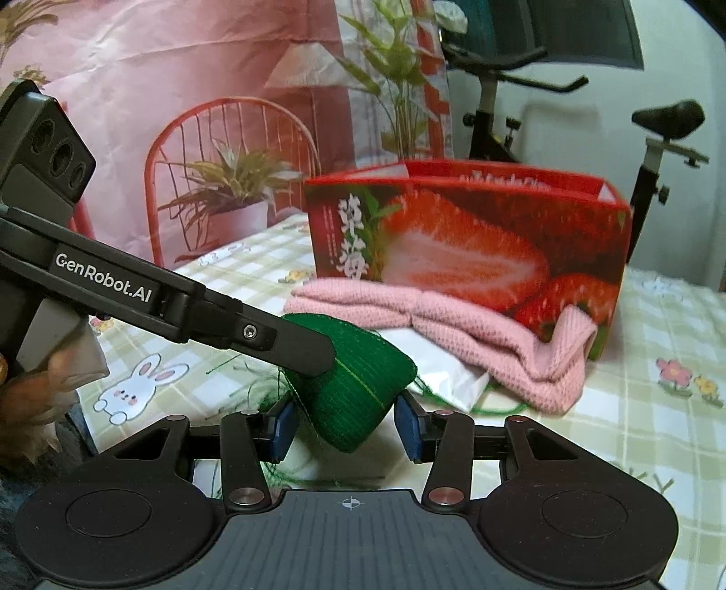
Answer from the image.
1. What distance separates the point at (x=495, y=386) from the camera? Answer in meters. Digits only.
0.219
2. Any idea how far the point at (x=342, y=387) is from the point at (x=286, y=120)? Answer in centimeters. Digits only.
73.2
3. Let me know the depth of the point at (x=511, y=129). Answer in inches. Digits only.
35.0
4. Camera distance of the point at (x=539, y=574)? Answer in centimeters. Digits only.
3.2
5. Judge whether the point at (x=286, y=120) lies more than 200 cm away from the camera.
no
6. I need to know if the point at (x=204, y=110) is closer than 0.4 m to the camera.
no
